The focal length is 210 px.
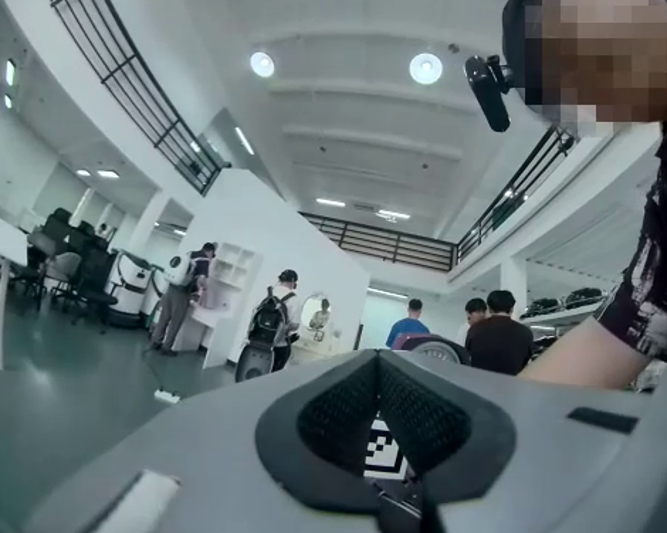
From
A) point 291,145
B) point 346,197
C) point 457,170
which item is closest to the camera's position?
point 457,170

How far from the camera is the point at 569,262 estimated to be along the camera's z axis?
2.17 m

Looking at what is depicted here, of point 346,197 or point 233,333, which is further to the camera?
point 346,197

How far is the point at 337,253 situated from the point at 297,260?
687 millimetres

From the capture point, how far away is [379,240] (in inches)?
215.48

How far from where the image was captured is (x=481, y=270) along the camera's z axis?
3.03 metres

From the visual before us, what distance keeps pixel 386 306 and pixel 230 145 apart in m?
6.77

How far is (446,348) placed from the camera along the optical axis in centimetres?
50.1

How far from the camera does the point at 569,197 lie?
3.795ft

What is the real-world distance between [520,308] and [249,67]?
24.816ft

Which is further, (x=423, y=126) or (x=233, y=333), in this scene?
(x=423, y=126)

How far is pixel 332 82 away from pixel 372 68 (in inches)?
44.64

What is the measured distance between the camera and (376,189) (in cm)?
756.0

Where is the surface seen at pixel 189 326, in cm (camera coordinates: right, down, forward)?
(-240.1, 102.0, 332.3)

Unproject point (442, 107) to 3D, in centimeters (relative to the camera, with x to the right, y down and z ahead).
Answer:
(252.3, -389.2, 394.5)

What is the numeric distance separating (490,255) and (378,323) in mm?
3602

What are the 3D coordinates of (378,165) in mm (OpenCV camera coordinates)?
(1411, -3362, 6502)

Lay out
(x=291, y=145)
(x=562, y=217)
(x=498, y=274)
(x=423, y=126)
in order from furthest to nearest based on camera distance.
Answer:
(x=291, y=145) → (x=423, y=126) → (x=498, y=274) → (x=562, y=217)

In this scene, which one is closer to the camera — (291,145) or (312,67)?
(312,67)

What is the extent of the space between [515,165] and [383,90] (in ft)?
13.35

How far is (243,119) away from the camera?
5.00 meters

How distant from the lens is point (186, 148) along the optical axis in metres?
4.08

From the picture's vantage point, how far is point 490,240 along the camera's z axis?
2678 millimetres
